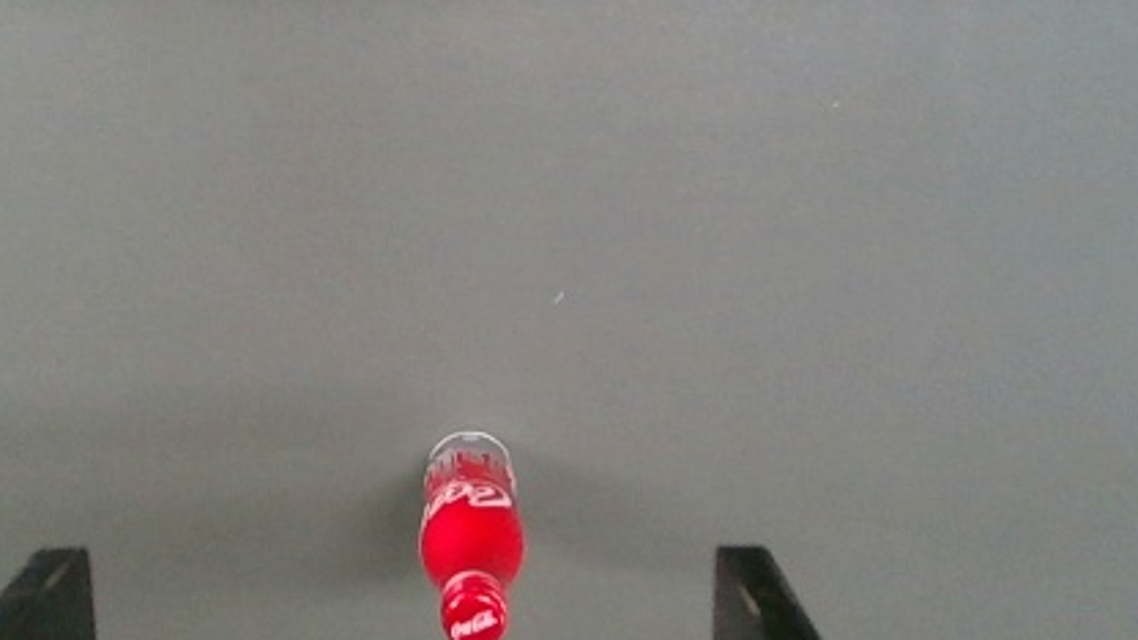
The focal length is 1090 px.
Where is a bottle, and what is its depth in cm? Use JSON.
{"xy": [474, 537], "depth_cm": 56.5}
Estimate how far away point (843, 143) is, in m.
0.617
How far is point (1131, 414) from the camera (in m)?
0.634
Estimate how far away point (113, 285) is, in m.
0.625
